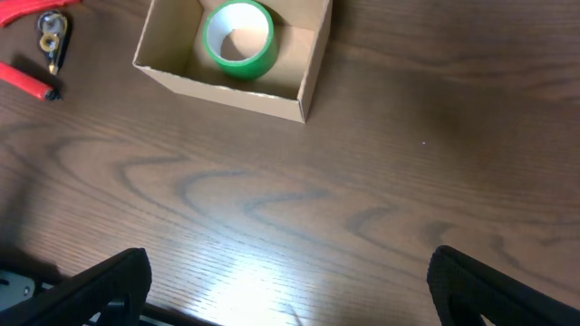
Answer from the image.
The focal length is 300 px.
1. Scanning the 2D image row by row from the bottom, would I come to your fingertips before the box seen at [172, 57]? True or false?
true
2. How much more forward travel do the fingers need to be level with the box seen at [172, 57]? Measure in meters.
0.329 m
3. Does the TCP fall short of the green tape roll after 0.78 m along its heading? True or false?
false
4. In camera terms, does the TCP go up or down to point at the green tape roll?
up
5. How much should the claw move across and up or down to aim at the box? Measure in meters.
left: 0.151 m / up: 0.037 m
